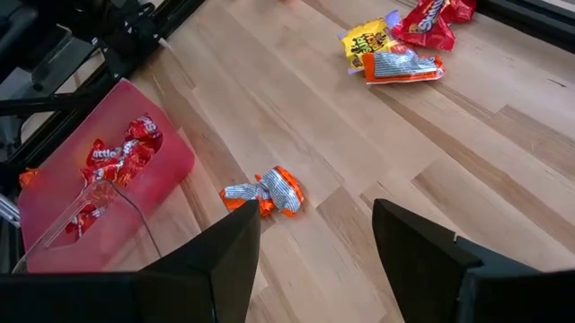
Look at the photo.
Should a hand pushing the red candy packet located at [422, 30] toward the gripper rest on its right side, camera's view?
yes

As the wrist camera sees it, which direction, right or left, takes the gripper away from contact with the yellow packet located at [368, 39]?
left

